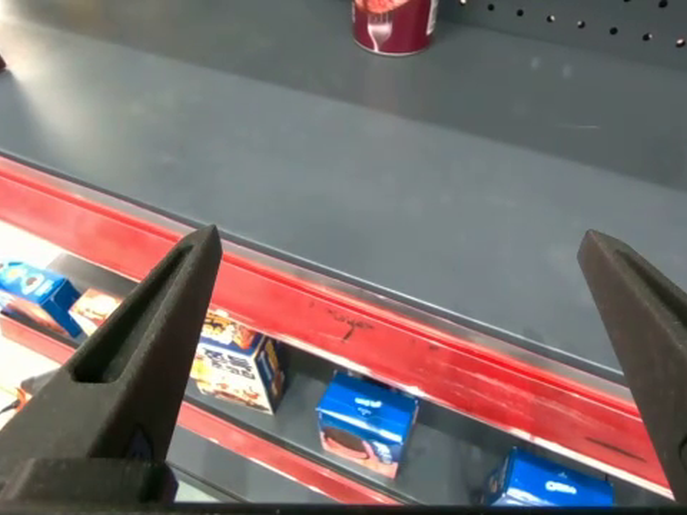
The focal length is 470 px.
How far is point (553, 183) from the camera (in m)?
0.310
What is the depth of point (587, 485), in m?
0.407
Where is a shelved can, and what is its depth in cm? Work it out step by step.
Position in the image: (394, 22)
Edges: (352, 27), (434, 27)
Apparent span = 434 − 352 = 82 px
Physical span ≈ 7.1 cm
Distance = focal length × physical span ÷ apparent span = 470 × 7.1 ÷ 82 = 40.7 cm
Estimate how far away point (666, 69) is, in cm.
39.4
